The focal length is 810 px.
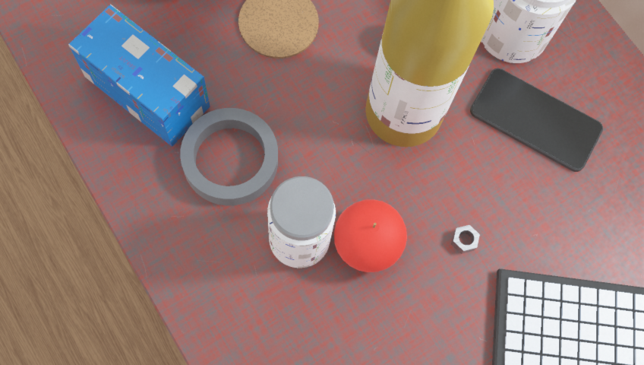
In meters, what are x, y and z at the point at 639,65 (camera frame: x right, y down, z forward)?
(0.373, -0.138, 0.946)

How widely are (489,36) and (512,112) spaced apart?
0.296ft

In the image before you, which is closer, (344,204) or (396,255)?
(396,255)

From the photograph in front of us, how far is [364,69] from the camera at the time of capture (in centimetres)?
92.7

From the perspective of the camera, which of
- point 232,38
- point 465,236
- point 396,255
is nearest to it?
point 396,255

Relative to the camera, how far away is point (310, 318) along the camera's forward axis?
832mm

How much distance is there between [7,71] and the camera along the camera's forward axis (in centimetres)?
172.6

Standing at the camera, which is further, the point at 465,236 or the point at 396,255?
the point at 465,236

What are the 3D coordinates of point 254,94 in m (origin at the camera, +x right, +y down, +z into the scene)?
(-0.077, -0.099, 0.910)

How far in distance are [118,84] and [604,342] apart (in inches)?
22.17

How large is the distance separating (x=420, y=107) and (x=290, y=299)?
23.9cm

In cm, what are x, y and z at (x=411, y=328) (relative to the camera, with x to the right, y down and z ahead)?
(9.3, 15.1, 83.4)

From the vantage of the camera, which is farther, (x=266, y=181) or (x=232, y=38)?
(x=232, y=38)

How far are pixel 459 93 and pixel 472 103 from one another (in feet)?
0.061

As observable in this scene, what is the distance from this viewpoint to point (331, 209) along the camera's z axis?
0.744m

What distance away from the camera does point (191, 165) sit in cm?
85.4

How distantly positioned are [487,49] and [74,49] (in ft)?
1.505

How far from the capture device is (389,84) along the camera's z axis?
2.567 ft

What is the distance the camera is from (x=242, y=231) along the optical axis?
859mm

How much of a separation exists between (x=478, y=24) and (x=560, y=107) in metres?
0.280

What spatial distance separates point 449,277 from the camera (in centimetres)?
85.3

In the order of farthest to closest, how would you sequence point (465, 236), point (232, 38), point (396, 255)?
point (232, 38)
point (465, 236)
point (396, 255)

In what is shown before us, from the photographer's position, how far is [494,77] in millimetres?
922
